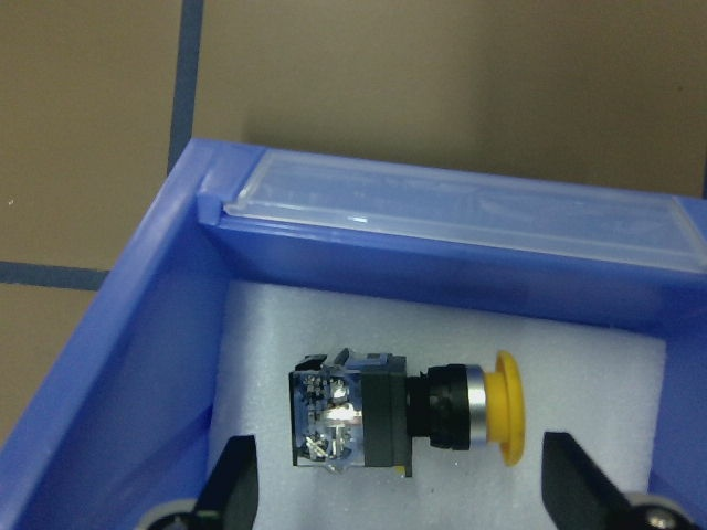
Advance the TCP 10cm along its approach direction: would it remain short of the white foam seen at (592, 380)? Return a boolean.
False
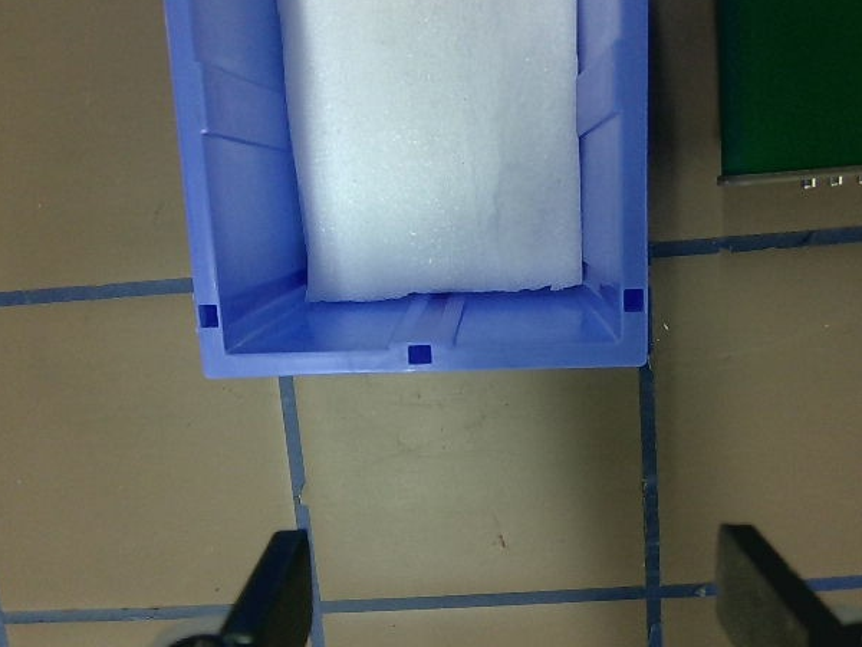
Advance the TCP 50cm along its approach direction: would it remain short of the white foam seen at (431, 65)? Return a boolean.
False
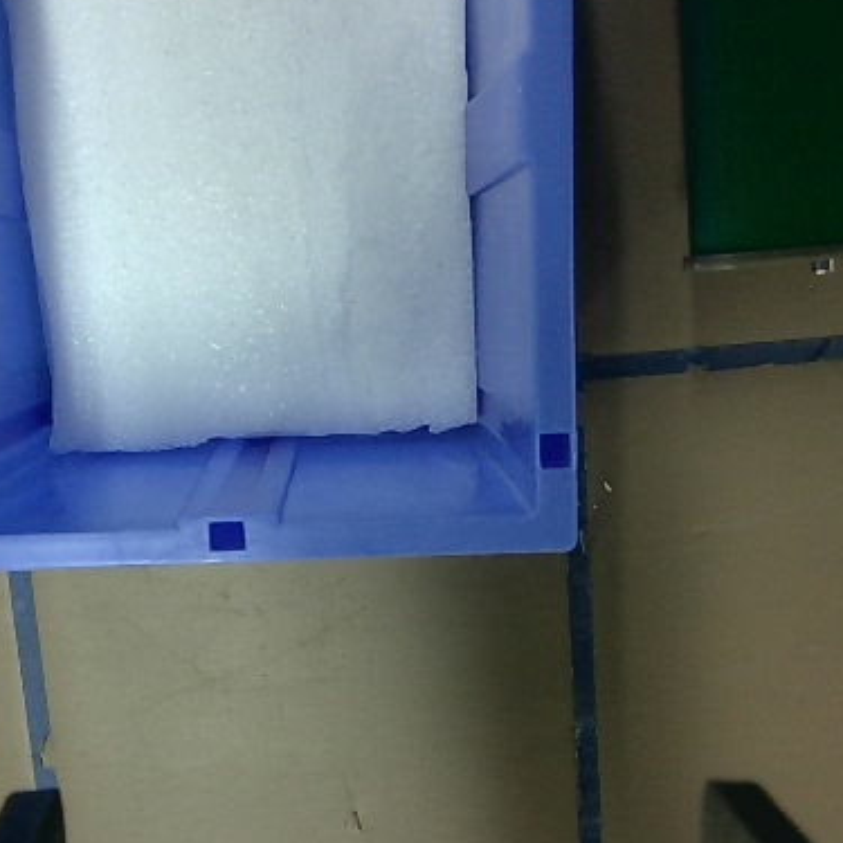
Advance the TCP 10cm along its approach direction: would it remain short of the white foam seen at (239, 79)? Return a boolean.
True
